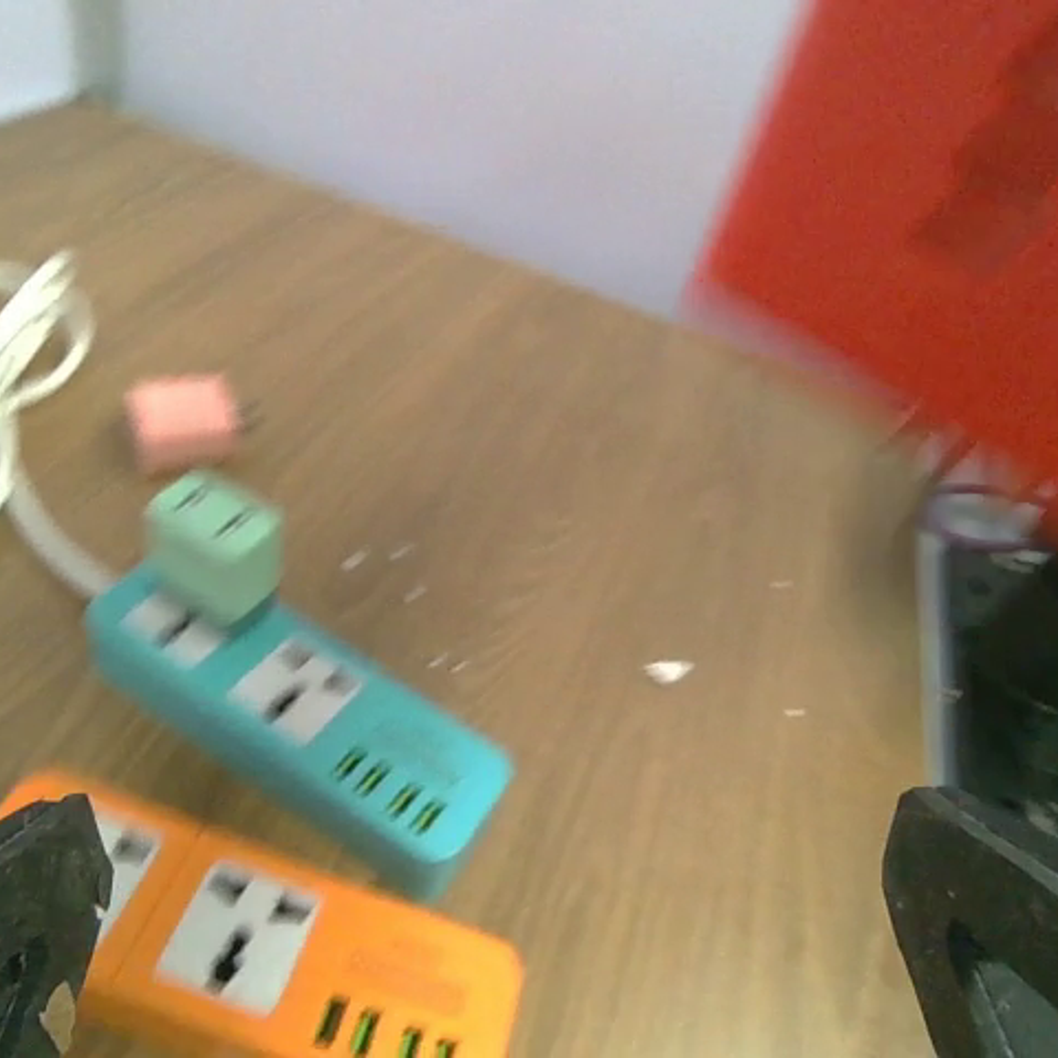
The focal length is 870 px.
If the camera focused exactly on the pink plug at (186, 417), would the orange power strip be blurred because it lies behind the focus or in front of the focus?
In front of the focus
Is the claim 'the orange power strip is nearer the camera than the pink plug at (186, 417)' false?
No
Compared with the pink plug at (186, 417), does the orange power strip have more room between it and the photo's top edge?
Yes
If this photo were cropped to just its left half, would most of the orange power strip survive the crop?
Yes
